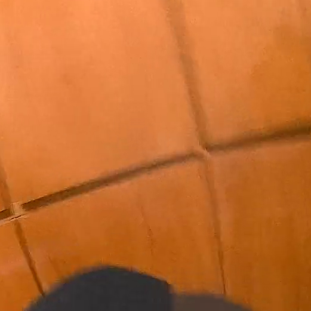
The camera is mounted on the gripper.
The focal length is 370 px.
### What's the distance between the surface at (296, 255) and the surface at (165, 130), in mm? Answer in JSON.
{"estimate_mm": 490}

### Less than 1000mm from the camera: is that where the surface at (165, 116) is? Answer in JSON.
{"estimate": true}

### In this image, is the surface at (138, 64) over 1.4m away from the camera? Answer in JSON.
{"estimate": false}

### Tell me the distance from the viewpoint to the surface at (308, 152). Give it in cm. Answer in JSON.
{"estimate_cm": 87.2}

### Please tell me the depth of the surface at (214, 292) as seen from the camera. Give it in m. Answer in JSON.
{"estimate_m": 0.803}

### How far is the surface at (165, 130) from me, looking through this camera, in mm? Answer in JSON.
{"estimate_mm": 723}

